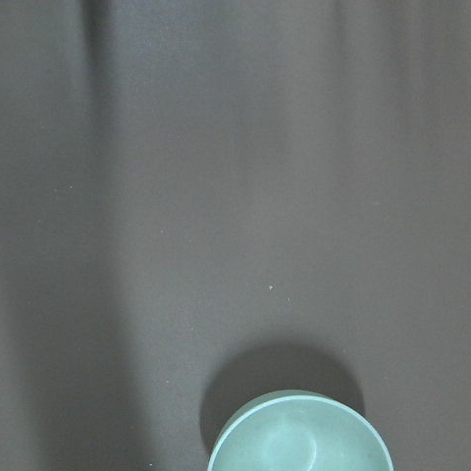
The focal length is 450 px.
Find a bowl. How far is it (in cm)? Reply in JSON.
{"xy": [286, 431], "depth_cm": 36.8}
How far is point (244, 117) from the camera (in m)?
0.366
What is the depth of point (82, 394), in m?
0.374
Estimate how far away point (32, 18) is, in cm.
36.4
